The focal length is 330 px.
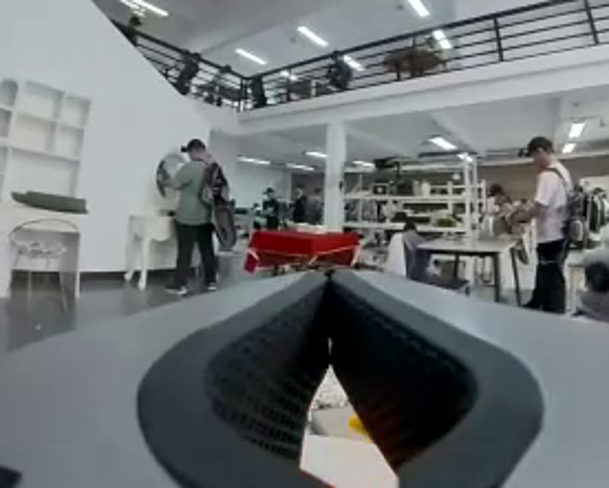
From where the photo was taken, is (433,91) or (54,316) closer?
(54,316)

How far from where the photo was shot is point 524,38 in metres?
3.050

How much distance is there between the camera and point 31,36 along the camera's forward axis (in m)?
2.137

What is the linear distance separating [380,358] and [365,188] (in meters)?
4.880

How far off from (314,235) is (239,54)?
15.827ft

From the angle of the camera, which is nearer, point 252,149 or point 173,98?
point 173,98

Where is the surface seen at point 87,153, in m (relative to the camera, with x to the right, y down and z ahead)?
(-2.131, -0.731, 2.887)

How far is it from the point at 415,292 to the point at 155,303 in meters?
3.228

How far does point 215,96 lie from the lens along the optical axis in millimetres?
5510

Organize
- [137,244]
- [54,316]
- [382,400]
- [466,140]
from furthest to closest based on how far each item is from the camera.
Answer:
[466,140], [137,244], [54,316], [382,400]

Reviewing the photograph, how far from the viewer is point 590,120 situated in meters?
4.008

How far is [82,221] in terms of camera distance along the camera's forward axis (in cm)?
299.5

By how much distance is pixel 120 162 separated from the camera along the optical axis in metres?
3.192

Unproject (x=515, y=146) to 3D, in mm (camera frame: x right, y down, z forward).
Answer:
(3870, -1530, 5259)

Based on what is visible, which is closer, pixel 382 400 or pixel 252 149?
pixel 382 400

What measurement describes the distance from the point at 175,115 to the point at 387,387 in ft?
13.665

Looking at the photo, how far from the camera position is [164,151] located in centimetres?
362.1

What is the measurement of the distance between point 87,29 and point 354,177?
3947 mm

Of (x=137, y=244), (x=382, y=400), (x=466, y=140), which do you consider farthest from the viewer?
(x=466, y=140)

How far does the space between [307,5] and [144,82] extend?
2.994 m

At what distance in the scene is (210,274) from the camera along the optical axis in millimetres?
3686

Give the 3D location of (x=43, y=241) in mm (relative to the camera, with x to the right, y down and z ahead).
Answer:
(-2121, 136, 2463)

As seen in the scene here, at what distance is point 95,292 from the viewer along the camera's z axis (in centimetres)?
293.2
